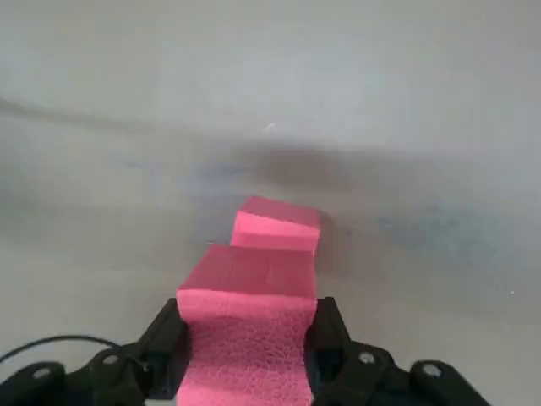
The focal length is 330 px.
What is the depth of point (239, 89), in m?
0.27
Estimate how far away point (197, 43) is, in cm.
26.7
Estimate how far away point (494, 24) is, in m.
0.24
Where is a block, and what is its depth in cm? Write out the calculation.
Location: (267, 223)
Edges: (235, 219), (320, 229)
Size in pixels = sqrt((320 - 235)^2 + (229 - 219)^2) = 86 px
Actual size ≈ 6.2 cm
Distance = focal length * actual size / size in pixels = 330 * 6.2 / 86 = 23.8 cm
